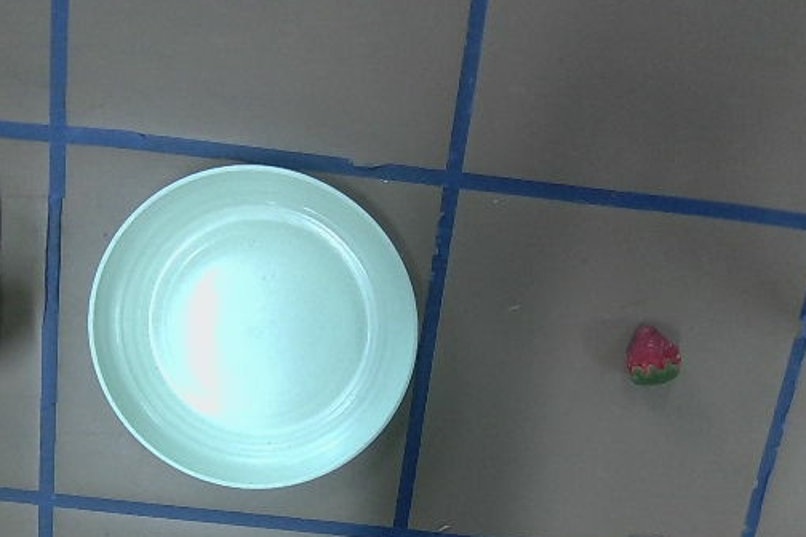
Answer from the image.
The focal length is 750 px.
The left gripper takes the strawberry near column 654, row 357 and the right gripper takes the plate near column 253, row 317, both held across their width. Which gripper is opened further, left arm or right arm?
right arm
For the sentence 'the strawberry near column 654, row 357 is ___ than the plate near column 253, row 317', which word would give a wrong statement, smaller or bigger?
bigger
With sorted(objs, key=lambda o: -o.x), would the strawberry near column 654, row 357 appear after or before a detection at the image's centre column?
before
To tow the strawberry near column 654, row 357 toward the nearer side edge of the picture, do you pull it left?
no
